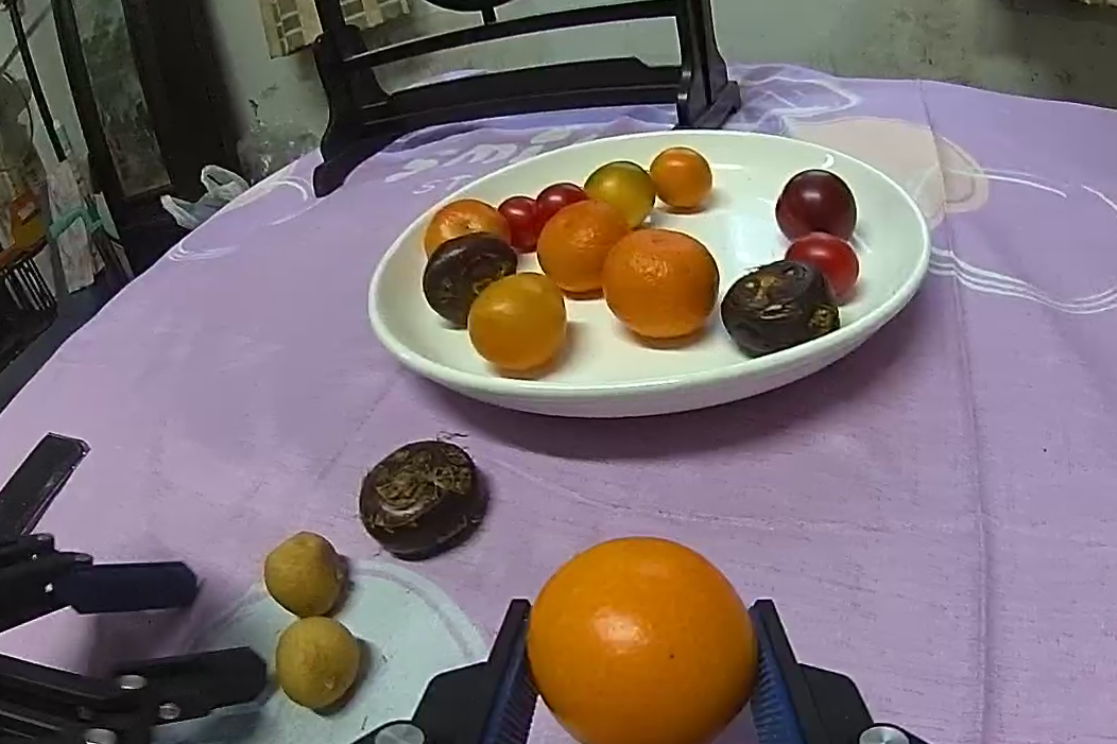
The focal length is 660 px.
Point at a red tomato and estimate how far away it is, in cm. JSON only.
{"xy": [820, 248], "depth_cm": 25.0}
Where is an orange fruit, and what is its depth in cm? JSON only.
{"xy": [642, 656], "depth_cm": 9.4}
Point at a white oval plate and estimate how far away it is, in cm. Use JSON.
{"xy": [660, 383], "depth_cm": 19.5}
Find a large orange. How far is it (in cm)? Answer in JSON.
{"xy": [578, 235], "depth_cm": 27.3}
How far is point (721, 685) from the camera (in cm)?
9.6
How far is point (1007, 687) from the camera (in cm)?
14.5
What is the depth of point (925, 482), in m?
0.20
